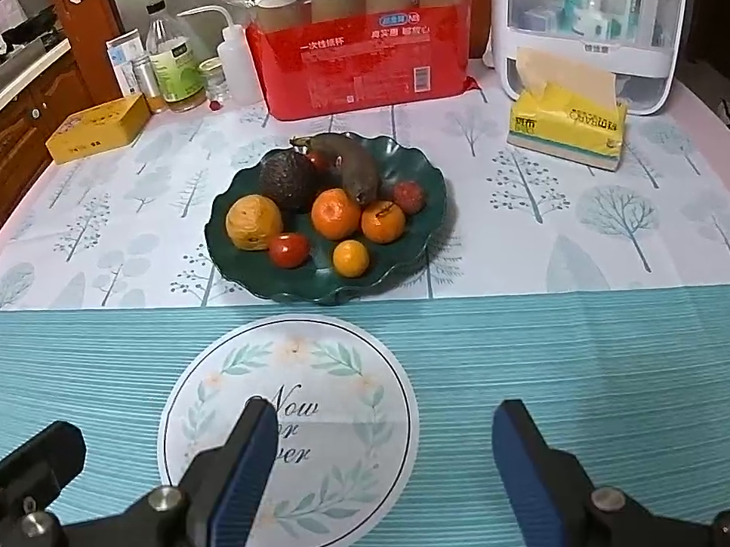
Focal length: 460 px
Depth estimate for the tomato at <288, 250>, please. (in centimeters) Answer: Roughly 40.4 centimeters from the viewpoint.
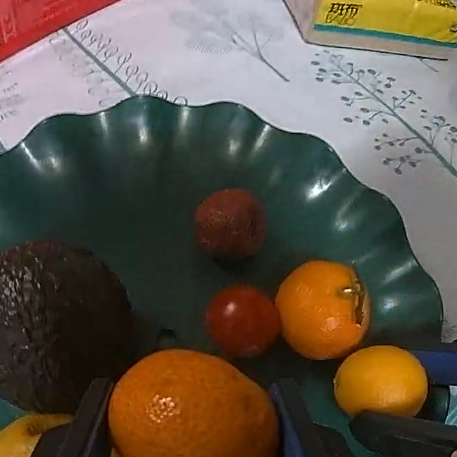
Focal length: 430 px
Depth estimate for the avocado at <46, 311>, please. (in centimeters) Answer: Roughly 12.8 centimeters from the viewpoint.
